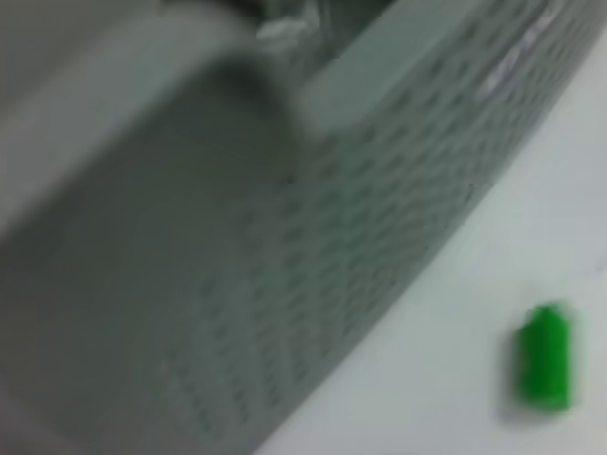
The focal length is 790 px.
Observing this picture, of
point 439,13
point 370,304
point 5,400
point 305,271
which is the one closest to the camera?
point 5,400

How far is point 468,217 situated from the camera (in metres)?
0.30

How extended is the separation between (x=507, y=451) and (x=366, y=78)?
0.568ft

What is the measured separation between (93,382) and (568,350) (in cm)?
17.9

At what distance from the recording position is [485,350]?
0.918 ft

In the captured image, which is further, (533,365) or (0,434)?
(533,365)

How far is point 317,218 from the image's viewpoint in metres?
0.16

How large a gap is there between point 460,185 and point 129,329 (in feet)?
0.46

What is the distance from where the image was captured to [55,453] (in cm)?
14.0

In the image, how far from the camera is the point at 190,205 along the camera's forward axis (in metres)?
0.12

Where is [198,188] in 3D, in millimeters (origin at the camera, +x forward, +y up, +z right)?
(117, 6, -15)

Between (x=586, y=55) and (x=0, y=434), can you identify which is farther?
(x=586, y=55)

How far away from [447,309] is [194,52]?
205mm

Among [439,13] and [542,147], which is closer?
[439,13]

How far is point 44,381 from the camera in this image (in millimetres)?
121

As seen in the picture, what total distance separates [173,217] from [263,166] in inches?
0.73

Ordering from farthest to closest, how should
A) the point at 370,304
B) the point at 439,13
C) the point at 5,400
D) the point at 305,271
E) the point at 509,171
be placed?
the point at 509,171
the point at 370,304
the point at 305,271
the point at 439,13
the point at 5,400

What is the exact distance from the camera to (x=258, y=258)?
15.3 cm

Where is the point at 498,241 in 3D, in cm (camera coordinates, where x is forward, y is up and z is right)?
(30.0, -0.5, 7.4)

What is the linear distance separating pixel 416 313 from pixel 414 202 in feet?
0.28

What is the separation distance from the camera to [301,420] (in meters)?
0.27

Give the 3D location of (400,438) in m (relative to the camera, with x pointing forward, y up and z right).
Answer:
(0.265, -0.071, 0.033)

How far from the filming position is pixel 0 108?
332mm
